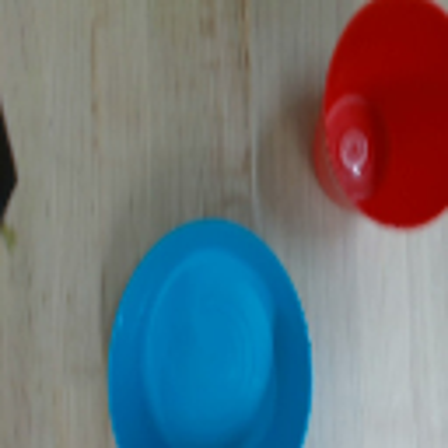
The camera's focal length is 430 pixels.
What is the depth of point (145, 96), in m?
0.335
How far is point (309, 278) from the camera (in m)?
0.327
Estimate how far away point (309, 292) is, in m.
0.326
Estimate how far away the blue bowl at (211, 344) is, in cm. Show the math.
Actual size: about 14.0 cm
Opposite edges: (113, 334), (306, 334)
Size in the image = 306 - 113 = 193 px
Depth = focal length * actual size / size in the image = 430 * 14.0 / 193 = 31.2 cm
